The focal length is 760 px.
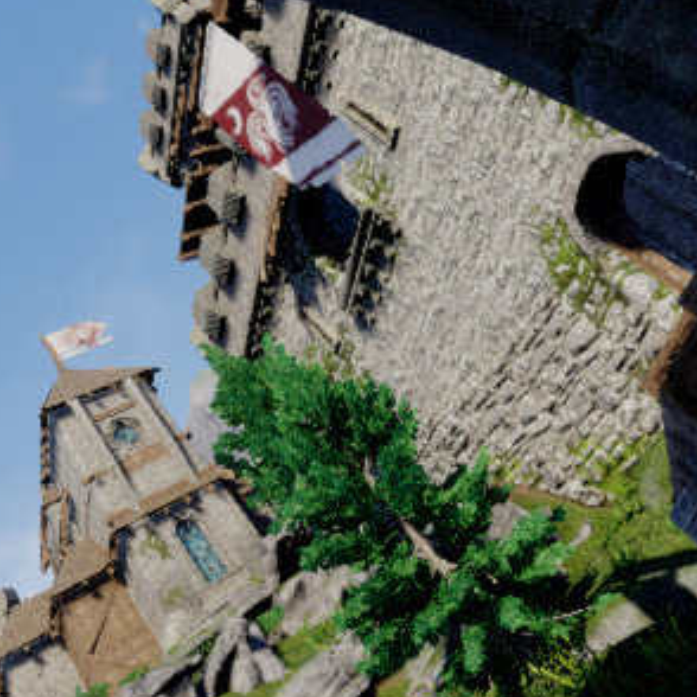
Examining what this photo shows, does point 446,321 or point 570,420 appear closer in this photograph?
point 570,420

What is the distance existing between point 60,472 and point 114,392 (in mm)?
5452

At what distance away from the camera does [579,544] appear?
17.3 metres

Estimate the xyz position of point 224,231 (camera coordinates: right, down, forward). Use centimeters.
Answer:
(-494, -488, 2998)

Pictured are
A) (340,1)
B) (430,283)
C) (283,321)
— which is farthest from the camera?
(283,321)

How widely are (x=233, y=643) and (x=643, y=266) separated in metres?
21.0

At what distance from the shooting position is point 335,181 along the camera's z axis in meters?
23.9

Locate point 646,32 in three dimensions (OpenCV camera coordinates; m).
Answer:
(0.94, -1.00, 2.22)

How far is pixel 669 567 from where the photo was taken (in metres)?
12.4

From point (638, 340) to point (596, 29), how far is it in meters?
16.1

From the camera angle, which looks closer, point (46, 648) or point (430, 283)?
point (430, 283)

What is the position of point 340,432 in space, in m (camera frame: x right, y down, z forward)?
(-0.14, 1.46, 15.41)

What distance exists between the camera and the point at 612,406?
18.2 m

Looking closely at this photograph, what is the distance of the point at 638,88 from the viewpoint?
2271 millimetres

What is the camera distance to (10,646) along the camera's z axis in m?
42.6

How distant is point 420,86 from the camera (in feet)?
65.4

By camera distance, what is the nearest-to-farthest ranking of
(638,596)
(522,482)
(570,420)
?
1. (638,596)
2. (570,420)
3. (522,482)

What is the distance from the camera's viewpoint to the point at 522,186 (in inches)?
733

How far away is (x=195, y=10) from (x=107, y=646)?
3196 cm

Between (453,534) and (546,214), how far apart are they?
8.67m

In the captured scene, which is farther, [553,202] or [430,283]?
[430,283]

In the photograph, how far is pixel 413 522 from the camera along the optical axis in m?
14.4

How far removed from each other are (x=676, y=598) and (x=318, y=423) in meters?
6.39
